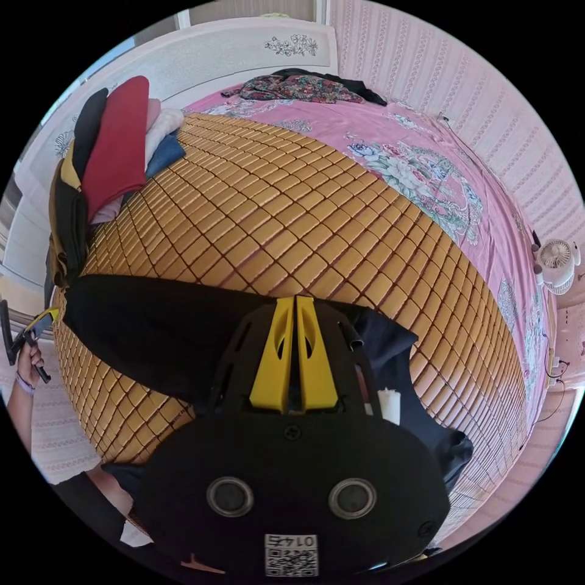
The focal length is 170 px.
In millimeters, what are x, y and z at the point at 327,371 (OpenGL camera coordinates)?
(16, -32, -69)

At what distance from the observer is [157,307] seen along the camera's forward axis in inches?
6.55

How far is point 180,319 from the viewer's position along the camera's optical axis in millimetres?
164

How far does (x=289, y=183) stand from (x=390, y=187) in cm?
17.0

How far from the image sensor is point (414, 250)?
0.631ft

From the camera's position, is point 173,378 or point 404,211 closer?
point 173,378

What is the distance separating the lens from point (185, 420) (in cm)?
13.9

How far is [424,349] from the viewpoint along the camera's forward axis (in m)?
0.159

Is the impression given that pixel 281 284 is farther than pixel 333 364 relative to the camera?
Yes

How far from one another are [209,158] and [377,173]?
1.035 ft

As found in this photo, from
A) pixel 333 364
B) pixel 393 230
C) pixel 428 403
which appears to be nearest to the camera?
pixel 333 364

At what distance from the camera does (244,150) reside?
245 mm

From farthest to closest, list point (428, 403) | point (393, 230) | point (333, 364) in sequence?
point (393, 230) > point (428, 403) > point (333, 364)

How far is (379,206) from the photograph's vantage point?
20.8 centimetres

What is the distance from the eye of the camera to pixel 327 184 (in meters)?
0.217

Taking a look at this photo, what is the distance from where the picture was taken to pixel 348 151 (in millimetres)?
246

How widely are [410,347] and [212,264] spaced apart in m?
0.245

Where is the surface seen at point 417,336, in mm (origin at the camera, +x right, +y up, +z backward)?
(144, -44, -159)

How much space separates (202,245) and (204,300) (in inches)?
2.84

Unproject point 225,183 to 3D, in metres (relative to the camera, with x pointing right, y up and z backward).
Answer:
(-0.102, 0.177, -0.219)

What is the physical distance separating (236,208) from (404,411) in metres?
0.322

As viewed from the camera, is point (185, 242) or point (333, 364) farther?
point (185, 242)

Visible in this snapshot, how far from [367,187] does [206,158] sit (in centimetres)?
30.3
